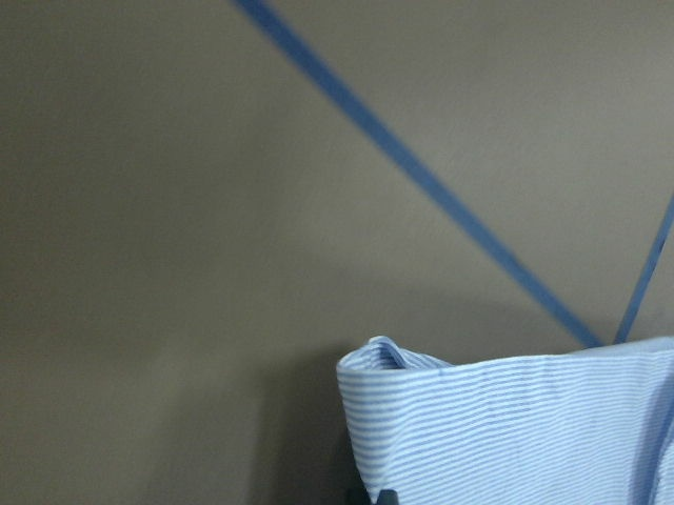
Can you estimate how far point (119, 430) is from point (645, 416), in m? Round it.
Close to 0.29 m.
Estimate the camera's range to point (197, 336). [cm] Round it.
Its depth is about 17 cm.
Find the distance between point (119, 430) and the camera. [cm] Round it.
Depth: 16 cm.
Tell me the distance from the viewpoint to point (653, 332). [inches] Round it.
Around 11 in.
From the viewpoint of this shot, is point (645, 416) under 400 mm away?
yep
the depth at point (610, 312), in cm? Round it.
It's 27 cm away.
